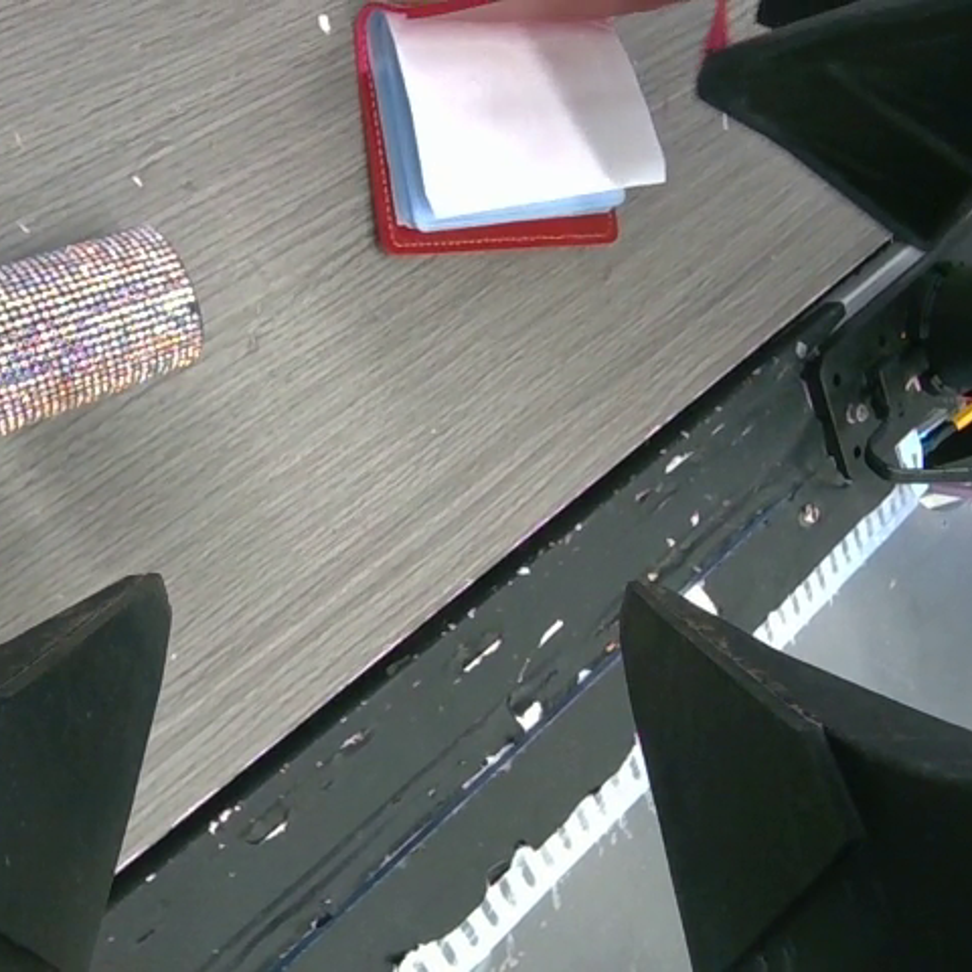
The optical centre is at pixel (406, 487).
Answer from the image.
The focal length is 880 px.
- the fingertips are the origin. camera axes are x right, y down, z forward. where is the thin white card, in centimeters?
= 4.7, -14.0, 14.8
